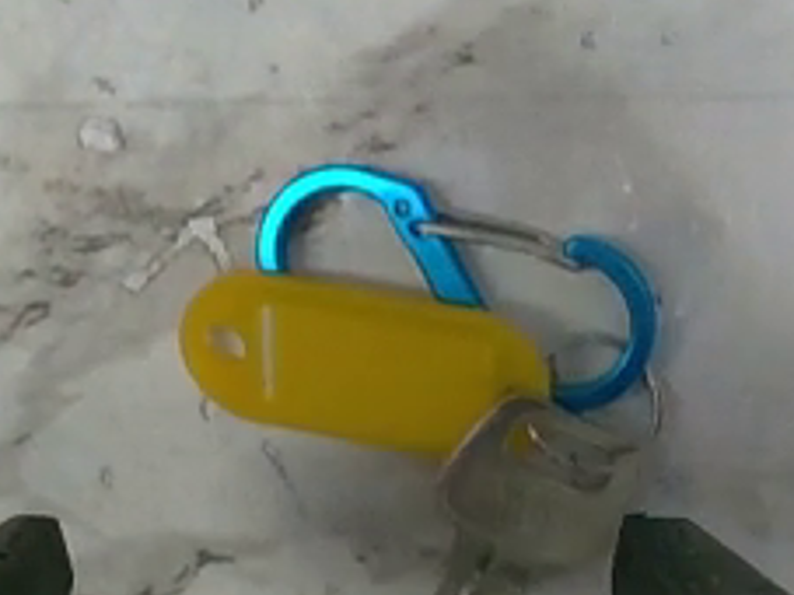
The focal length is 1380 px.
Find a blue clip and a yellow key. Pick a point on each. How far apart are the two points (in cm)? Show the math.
Blue clip: at (431, 229), depth ≈ 17.6 cm
Yellow key: at (337, 358), depth ≈ 17.6 cm
Gap across the image ≈ 2.0 cm
Depth gap = 17.6 - 17.6 = 0.0 cm
Distance = √(gap across the image² + depth gap²) = √(2.0² + 0.0²) = 2.0 cm
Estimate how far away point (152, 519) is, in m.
0.192
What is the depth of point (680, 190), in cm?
17.0
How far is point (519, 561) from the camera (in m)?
0.181
